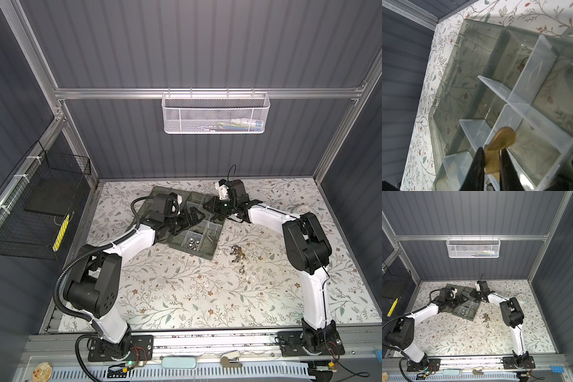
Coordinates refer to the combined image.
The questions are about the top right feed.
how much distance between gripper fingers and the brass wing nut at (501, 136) 2 cm.
